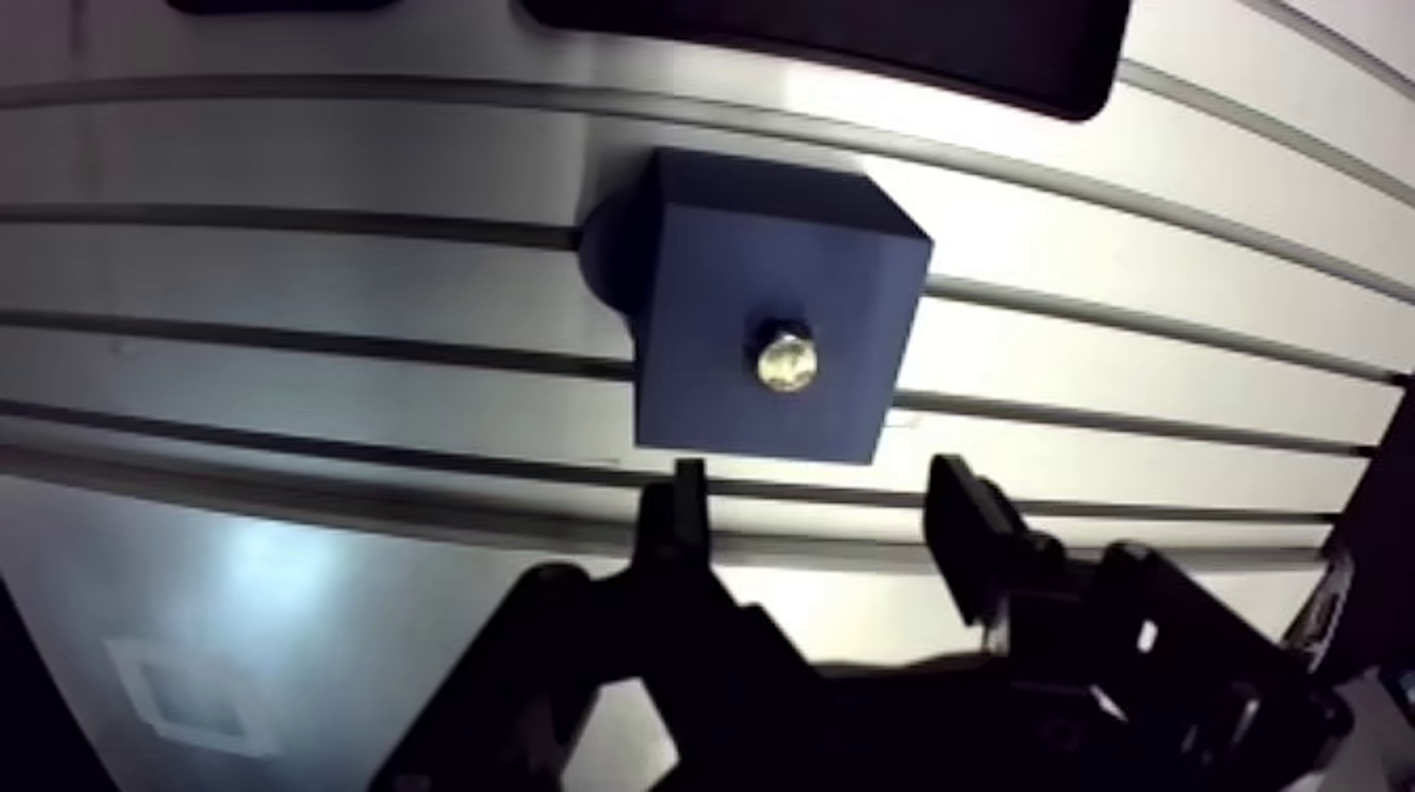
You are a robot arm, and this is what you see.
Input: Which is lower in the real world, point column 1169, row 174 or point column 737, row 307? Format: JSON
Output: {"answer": "point column 1169, row 174"}
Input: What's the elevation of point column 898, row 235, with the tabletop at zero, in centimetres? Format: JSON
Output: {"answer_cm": 6.8}
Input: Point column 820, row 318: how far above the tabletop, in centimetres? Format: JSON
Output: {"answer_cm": 7.1}
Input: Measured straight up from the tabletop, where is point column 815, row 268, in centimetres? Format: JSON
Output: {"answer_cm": 7.0}
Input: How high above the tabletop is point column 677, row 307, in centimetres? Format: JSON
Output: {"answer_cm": 7.1}
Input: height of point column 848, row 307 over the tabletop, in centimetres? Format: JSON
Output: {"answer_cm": 7.0}
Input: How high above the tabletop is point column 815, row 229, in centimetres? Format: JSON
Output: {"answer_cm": 7.0}
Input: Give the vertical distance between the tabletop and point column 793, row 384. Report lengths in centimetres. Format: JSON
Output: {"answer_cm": 7.8}
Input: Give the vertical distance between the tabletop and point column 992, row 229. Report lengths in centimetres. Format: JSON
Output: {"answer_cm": 0.0}
